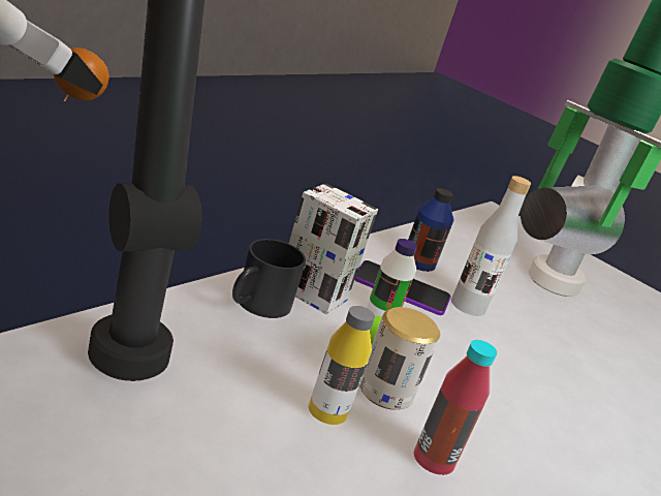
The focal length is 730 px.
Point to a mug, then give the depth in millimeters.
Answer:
[269,281], 992 millimeters

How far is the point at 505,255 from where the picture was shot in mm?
1144

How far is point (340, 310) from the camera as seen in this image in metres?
1.090

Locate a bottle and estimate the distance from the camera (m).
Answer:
(343, 368), 0.821 m

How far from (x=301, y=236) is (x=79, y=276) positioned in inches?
47.47

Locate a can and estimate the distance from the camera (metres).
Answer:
[399, 358], 0.875 metres

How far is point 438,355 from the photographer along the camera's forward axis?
105.4cm

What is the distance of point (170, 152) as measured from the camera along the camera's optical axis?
739 mm

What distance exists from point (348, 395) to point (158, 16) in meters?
0.455

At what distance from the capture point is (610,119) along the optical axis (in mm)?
791

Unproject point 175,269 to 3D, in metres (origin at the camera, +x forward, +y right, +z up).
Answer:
(2.229, -0.473, -0.064)

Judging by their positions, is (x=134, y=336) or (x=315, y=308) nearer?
(x=134, y=336)

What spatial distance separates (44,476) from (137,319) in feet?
0.630

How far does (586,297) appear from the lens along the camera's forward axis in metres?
1.378

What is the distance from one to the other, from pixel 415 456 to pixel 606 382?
1.393 feet

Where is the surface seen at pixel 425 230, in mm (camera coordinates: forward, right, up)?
(1253, 162, 29)

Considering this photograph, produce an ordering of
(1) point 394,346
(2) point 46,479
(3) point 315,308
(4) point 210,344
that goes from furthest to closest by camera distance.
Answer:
(3) point 315,308 → (4) point 210,344 → (1) point 394,346 → (2) point 46,479

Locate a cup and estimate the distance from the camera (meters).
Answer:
[571,218], 0.808 meters

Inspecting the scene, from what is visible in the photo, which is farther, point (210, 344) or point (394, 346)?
point (210, 344)

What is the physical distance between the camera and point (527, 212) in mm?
839

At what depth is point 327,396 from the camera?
841 mm
